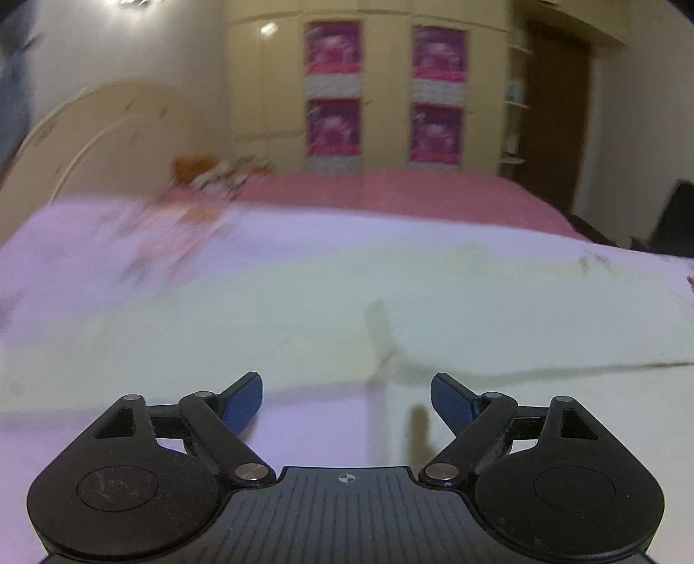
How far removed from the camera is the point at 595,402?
158 mm

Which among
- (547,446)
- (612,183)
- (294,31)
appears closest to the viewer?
(547,446)

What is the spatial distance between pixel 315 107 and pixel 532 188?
2315 mm

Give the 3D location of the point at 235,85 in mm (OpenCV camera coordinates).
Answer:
(-896, -1687, 2041)

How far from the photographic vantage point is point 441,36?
1.767 meters

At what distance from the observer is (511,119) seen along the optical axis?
2.482 m

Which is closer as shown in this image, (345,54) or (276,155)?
(345,54)

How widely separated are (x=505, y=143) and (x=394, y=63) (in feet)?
4.481

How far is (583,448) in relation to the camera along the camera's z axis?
0.057 m

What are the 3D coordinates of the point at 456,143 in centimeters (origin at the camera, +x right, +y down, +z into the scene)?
(86.1, -122.9, 226.6)

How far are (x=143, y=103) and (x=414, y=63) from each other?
188.3 cm

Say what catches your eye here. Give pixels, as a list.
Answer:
- pale yellow knit garment (347, 313)

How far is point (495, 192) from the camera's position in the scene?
1531mm

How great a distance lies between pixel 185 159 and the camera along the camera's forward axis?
1558 millimetres

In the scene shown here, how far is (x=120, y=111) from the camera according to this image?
0.956 meters

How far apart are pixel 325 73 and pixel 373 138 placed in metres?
0.643

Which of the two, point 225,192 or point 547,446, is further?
point 225,192

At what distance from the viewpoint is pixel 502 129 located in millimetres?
2158
